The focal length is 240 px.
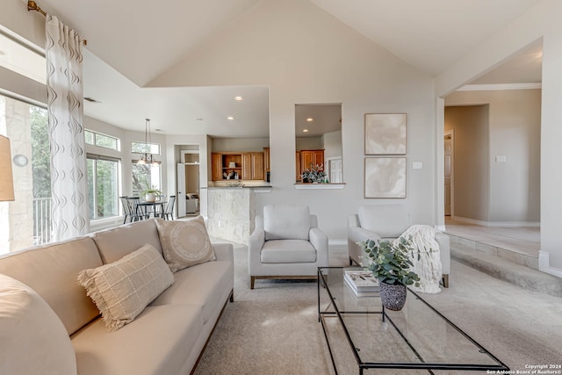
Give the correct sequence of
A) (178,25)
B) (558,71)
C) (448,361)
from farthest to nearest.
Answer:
1. (178,25)
2. (558,71)
3. (448,361)

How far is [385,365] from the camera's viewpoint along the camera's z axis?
966mm

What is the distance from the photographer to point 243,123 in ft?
21.5

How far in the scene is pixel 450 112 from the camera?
5398mm

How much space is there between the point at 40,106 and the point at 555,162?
5.60 m

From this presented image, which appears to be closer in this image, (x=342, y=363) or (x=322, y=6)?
(x=342, y=363)

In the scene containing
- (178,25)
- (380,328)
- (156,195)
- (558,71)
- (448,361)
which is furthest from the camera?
(156,195)

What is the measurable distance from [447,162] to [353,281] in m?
5.54

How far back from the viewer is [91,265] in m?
1.27

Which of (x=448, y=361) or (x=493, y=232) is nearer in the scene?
(x=448, y=361)

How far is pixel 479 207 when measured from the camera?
15.3 ft

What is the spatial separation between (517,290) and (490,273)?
14.1 inches

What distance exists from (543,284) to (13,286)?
3841 mm

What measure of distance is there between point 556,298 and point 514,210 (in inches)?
110

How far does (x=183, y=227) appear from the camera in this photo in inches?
81.4

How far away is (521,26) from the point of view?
2711mm

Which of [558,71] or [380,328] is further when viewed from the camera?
[558,71]

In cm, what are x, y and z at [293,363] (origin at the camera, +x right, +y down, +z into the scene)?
(8, 109, 149)

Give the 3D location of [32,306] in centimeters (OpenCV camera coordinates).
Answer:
(-78, 37, 75)

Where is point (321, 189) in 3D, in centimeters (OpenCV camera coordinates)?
(74, 3, 432)

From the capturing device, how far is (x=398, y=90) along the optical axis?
4262 millimetres

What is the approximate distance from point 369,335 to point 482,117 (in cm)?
520

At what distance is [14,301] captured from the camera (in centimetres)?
71
